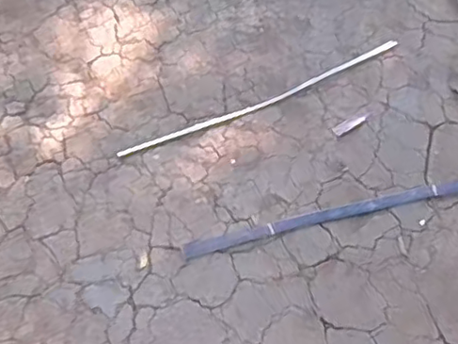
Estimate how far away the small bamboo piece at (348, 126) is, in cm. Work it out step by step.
Edges: (333, 134), (369, 114)
Real span: about 11.3 cm
Apparent span = sqrt((369 - 333)^2 + (134 - 114)^2) = 41 px
Focal length: about 610 px
Distance from the camera = focal length * real span / apparent span = 610 * 11.3 / 41 = 168.1 cm
